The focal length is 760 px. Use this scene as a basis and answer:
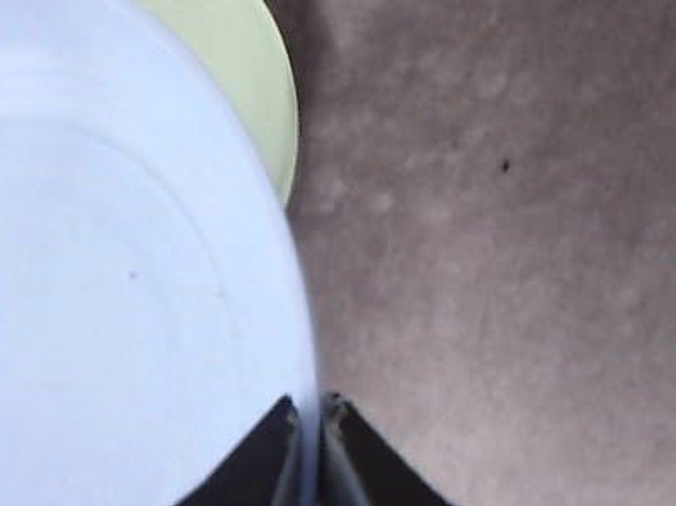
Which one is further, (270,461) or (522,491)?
(522,491)

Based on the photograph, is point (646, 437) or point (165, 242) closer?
point (165, 242)

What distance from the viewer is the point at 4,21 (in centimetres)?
17.2

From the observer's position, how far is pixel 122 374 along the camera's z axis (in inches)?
6.93

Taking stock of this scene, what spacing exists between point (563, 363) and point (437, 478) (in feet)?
0.241

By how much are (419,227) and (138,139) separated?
0.179m

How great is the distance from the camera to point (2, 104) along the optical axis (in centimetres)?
18.5

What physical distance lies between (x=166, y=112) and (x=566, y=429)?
21.2cm

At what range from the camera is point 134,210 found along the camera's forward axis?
0.176 meters

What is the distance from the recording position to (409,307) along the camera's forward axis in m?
0.334

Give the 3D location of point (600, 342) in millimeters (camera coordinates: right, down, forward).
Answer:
(102, 35, 299)

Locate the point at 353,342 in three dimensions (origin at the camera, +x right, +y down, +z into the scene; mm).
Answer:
(7, 41, 345)

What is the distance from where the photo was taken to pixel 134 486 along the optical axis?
0.567ft

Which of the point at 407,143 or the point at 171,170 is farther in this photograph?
the point at 407,143

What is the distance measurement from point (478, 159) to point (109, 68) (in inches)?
7.35

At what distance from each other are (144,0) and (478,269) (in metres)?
0.218

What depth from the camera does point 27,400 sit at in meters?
0.185

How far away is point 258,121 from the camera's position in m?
0.365

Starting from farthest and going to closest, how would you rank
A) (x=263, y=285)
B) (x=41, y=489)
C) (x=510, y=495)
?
(x=510, y=495) > (x=41, y=489) > (x=263, y=285)

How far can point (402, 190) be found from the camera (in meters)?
0.337

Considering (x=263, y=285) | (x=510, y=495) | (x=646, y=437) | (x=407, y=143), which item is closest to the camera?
(x=263, y=285)

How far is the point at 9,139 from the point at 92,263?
0.038 metres

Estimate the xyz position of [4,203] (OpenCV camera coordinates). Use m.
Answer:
(-0.083, -0.012, 0.189)
